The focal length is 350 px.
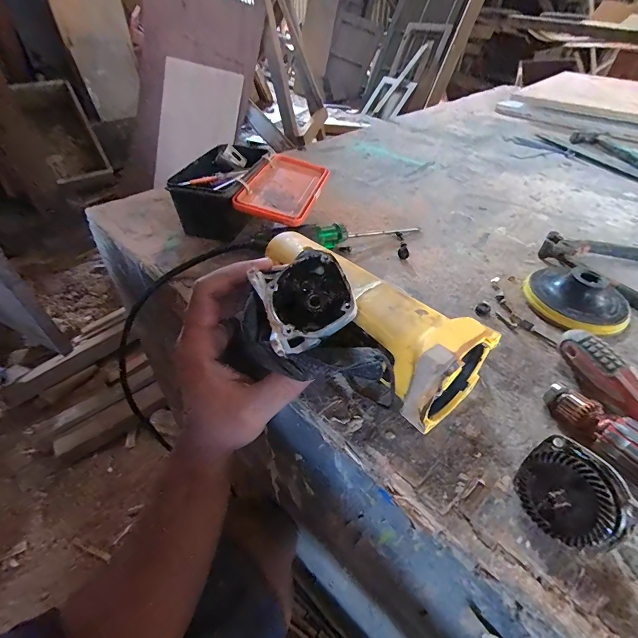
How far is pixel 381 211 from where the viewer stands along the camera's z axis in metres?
0.482

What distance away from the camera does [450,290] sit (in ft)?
1.176

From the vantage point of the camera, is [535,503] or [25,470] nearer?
[535,503]

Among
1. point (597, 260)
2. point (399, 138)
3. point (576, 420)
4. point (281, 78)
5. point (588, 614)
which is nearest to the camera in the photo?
point (588, 614)

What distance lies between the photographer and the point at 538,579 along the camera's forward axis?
0.183 meters

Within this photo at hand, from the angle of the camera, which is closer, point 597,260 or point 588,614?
point 588,614

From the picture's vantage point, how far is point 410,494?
8.32 inches

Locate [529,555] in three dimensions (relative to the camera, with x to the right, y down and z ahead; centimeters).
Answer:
(11.5, 12.9, 18.9)

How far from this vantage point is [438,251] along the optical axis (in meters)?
0.412

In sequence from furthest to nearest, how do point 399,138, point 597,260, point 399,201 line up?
point 399,138 → point 399,201 → point 597,260

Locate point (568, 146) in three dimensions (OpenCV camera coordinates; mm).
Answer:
(517, -358, 718)

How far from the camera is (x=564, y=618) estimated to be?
171 millimetres

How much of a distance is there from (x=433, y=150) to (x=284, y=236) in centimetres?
50.6

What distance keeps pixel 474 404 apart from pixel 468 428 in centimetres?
2.2

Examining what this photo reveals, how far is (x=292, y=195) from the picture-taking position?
1.327ft

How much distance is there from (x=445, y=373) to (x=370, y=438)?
0.074m

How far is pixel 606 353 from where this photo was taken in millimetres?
259

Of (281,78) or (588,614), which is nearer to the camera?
(588,614)

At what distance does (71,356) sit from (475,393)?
1236mm

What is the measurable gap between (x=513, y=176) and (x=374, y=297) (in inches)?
19.86

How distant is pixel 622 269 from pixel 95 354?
1.312 m

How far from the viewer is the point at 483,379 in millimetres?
275

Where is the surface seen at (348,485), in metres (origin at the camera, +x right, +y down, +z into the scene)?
(0.023, 0.127, 0.264)
